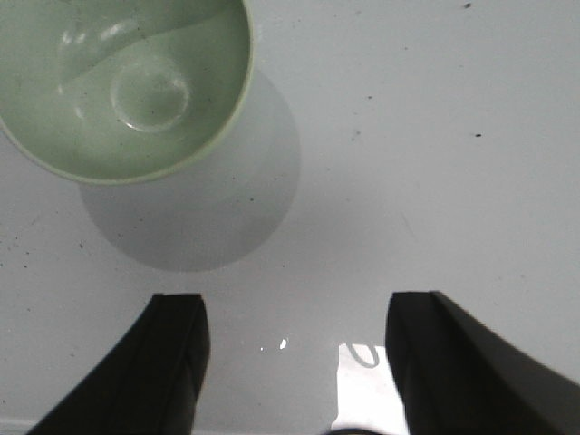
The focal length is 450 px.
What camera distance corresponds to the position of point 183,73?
0.924 feet

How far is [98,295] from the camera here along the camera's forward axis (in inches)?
10.52

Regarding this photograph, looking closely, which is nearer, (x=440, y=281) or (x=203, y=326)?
(x=203, y=326)

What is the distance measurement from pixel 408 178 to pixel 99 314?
0.201 m

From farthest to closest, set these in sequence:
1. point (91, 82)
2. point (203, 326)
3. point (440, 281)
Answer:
point (91, 82)
point (440, 281)
point (203, 326)

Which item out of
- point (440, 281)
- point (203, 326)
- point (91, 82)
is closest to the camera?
point (203, 326)

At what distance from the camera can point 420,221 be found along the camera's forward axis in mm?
266

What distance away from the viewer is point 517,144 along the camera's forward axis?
26.9 centimetres

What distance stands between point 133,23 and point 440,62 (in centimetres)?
19.5

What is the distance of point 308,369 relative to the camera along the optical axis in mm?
258

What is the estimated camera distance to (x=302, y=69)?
279 mm

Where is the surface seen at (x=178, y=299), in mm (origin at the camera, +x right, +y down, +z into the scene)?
(-26, 22, 106)

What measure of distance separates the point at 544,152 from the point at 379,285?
0.415 ft

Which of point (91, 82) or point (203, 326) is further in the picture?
point (91, 82)

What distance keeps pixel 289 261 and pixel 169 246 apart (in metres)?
0.073

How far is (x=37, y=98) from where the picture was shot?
25.5cm

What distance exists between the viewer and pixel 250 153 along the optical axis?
0.274 m

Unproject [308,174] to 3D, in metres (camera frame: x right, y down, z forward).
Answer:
(0.013, -0.020, 0.272)

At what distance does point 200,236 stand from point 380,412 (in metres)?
0.144

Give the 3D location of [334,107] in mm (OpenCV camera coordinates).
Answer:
(29, -61, 276)

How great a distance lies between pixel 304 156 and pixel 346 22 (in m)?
0.090

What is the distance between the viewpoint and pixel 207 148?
0.698 ft
